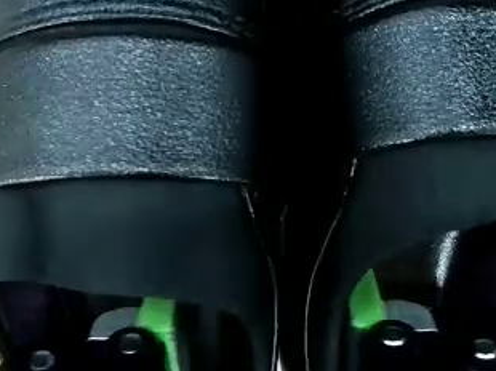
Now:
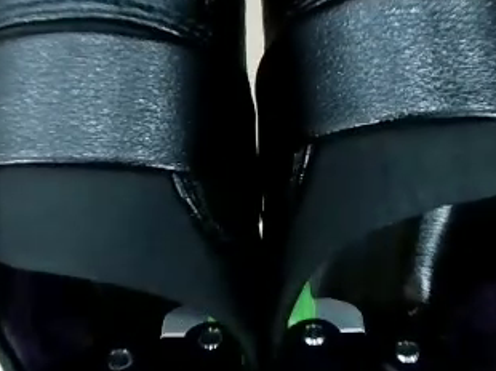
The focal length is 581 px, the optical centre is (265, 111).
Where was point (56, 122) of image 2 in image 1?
moved
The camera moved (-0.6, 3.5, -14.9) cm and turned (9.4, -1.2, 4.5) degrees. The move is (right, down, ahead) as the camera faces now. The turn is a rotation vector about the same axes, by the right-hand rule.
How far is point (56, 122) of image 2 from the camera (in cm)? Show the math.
Same point in image 1: it moved, so can't triangulate
Depth: about 9.3 cm
